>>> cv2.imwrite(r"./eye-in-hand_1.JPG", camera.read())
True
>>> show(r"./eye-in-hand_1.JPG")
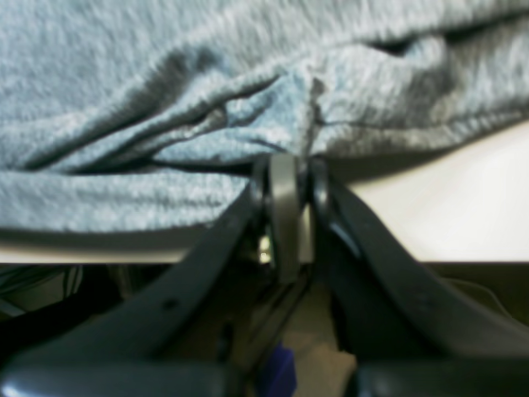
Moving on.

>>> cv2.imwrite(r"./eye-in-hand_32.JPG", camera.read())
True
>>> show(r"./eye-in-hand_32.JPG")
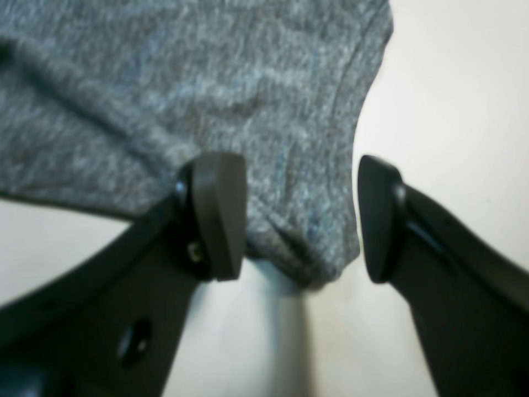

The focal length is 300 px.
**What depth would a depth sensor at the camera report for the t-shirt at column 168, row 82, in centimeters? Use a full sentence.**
Measured from the camera, the t-shirt at column 168, row 82 is 16.4 centimeters away.

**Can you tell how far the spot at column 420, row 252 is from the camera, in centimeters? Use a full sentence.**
From the lens, the spot at column 420, row 252 is about 7.3 centimeters away.

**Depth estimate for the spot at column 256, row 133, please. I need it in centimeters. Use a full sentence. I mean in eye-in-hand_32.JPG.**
From the lens, the spot at column 256, row 133 is about 16.7 centimeters away.

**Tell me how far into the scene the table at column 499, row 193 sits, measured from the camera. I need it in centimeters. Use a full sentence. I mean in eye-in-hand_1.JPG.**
The table at column 499, row 193 has a depth from the camera of 11.1 centimeters.

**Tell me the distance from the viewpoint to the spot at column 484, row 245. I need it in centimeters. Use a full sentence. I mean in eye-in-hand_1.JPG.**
The spot at column 484, row 245 has a depth from the camera of 11.6 centimeters.

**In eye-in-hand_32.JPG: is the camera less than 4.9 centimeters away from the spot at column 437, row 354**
no

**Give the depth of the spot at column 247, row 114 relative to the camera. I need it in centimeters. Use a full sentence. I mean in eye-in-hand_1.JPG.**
The spot at column 247, row 114 appears at a camera distance of 13.2 centimeters.

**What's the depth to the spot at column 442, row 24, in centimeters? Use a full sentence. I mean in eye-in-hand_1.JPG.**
Looking through the camera, the spot at column 442, row 24 is about 10.3 centimeters away.

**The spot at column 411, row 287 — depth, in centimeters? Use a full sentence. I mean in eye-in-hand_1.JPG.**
Along the camera's viewing axis, the spot at column 411, row 287 is 5.7 centimeters out.

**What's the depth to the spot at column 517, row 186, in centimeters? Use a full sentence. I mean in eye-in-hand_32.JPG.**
The estimated depth of the spot at column 517, row 186 from the camera is 19.9 centimeters.

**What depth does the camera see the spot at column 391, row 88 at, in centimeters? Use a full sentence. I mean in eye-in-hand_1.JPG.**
The distance from the camera to the spot at column 391, row 88 comes out to 10.6 centimeters.

